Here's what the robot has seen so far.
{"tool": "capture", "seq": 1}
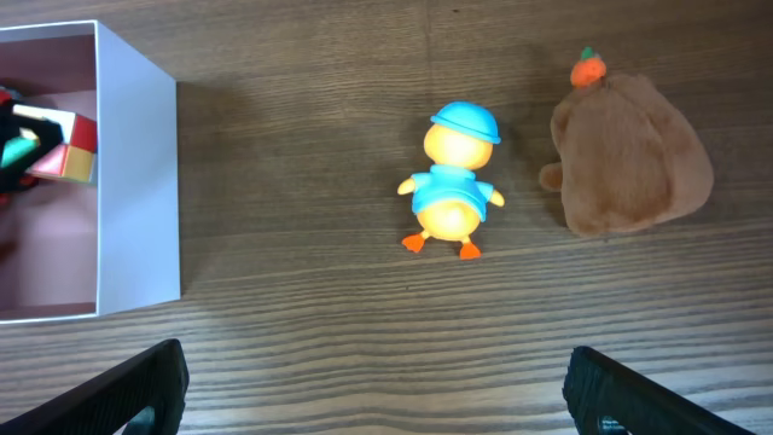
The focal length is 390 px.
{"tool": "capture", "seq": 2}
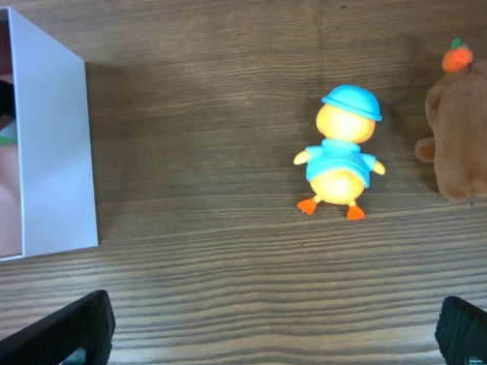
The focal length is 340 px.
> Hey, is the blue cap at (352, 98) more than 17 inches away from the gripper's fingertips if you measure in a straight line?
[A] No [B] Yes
A
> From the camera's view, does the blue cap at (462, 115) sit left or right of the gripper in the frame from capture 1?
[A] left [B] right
B
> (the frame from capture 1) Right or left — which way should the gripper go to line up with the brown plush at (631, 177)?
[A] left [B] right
B
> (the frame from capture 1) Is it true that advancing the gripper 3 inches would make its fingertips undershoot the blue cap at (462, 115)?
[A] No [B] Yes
B
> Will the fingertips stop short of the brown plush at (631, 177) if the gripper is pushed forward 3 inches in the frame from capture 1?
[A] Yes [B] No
A
